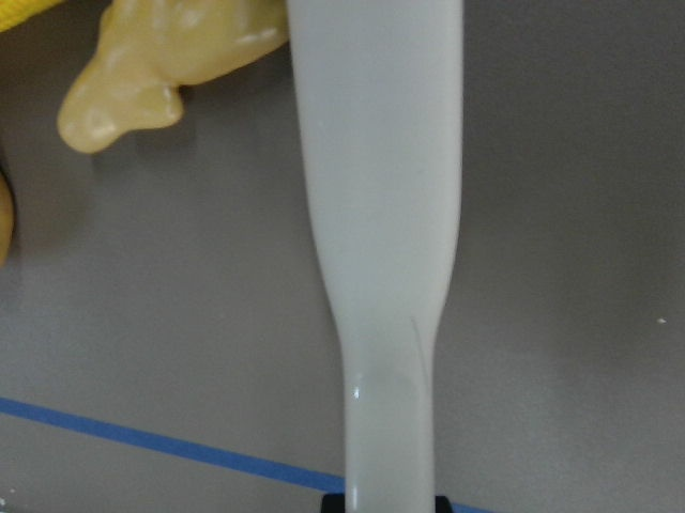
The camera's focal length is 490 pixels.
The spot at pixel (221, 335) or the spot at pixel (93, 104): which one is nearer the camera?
the spot at pixel (93, 104)
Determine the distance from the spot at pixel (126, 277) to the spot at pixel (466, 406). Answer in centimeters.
approx. 15.4 cm
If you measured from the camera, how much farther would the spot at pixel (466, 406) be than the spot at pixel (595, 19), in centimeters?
approx. 5.0 cm
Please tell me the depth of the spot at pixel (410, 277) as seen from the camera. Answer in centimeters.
approx. 12.8 cm
